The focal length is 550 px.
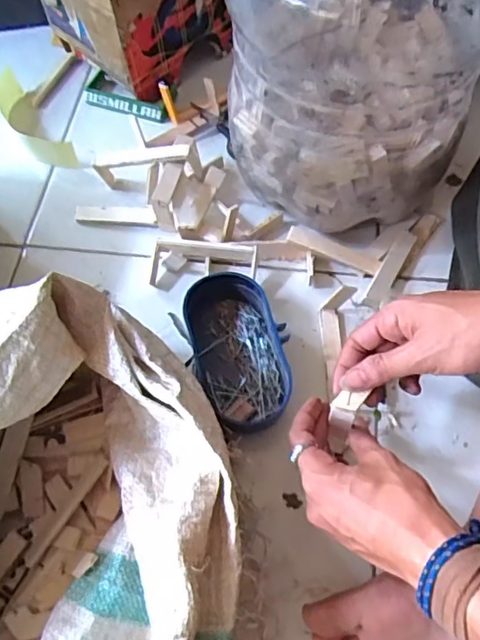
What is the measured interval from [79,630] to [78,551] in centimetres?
7.7

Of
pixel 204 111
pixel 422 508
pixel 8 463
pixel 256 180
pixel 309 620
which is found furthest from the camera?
pixel 204 111

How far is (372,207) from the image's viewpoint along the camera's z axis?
54.0cm

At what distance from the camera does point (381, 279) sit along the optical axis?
566 mm

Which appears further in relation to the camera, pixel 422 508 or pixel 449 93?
pixel 449 93

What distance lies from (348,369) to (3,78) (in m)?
0.583

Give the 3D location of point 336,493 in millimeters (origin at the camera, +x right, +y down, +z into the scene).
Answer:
(64, 115, 358)

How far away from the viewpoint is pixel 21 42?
78.2cm

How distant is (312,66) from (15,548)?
1.513 feet

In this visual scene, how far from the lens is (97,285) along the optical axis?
591 mm

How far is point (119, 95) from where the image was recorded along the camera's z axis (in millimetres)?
707

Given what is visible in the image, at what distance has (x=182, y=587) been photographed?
13.49 inches

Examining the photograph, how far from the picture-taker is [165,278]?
59.3cm

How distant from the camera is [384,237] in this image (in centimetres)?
60.2

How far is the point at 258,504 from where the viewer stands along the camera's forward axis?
1.588 ft

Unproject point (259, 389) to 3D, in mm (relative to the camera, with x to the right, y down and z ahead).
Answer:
(19, 67, 527)

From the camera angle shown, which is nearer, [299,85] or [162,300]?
[299,85]

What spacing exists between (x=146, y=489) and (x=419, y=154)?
0.377 metres

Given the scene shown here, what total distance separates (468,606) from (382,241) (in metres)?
0.396

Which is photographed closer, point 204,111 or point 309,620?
point 309,620

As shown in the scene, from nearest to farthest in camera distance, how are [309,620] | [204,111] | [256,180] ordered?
[309,620] < [256,180] < [204,111]

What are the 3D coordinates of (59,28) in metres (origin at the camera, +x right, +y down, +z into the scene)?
(-0.227, -0.367, 0.695)

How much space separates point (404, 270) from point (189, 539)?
1.234 ft
